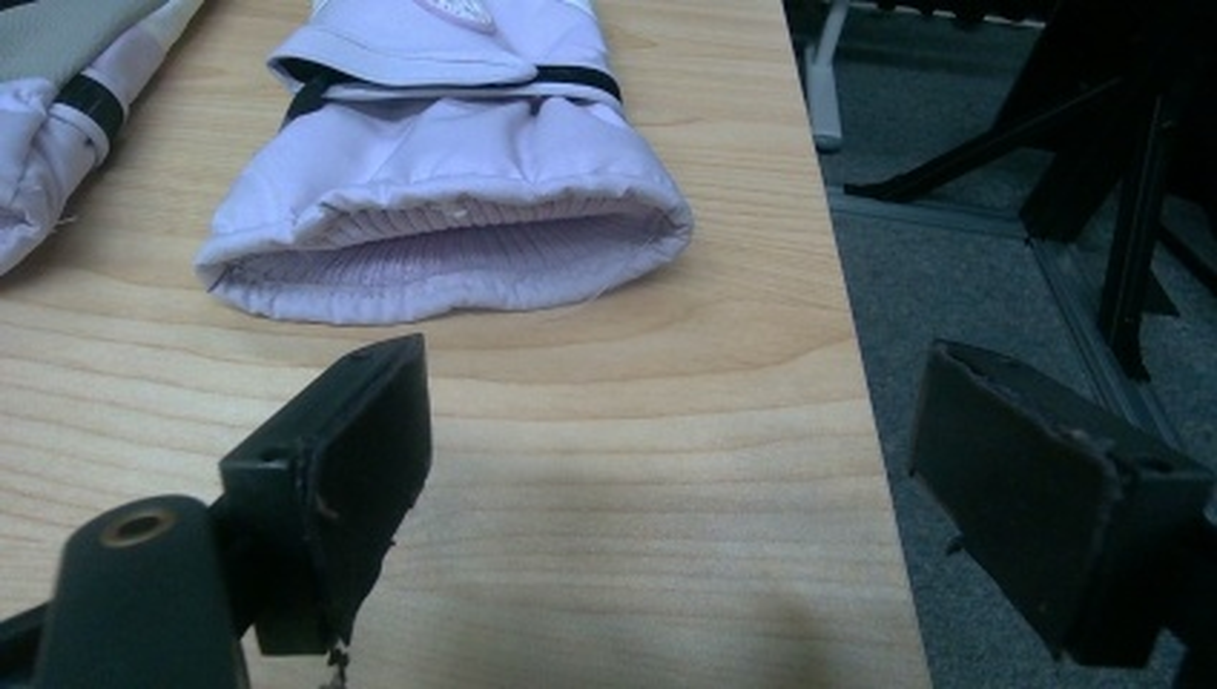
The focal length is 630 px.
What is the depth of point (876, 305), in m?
1.068
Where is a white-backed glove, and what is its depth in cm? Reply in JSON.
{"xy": [457, 185], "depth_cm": 14.0}
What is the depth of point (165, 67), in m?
0.237
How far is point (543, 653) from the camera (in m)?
0.109
